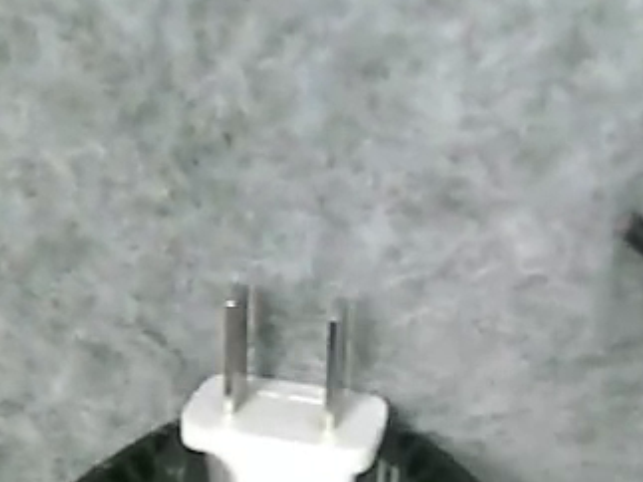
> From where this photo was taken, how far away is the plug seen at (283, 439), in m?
0.114 m.
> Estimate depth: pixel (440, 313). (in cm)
Close to 11.8 cm.
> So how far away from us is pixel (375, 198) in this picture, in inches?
Its depth is about 4.5 in.
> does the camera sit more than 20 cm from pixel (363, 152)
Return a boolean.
false
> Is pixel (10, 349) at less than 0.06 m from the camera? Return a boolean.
false
